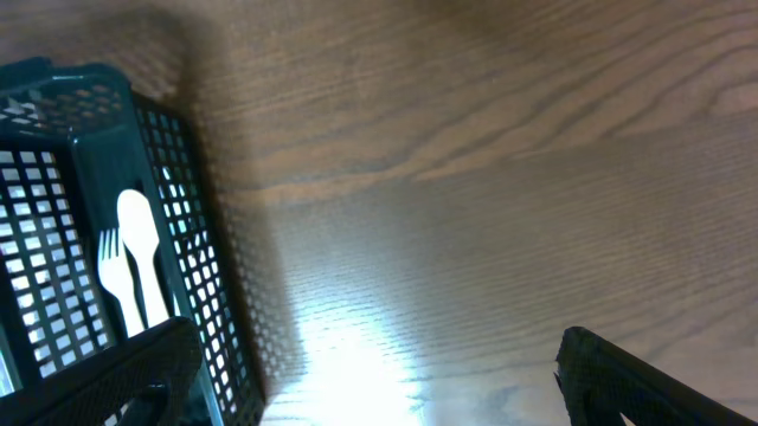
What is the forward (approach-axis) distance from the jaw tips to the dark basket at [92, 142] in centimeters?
22.8

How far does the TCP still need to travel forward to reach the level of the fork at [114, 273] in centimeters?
18.7

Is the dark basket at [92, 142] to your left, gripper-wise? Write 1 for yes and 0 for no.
1

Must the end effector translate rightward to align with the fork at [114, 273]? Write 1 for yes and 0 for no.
0

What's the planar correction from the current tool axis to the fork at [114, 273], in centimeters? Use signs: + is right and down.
[-21.3, 10.3]

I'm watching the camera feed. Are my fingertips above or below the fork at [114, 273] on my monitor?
below

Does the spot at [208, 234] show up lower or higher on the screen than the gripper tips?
higher

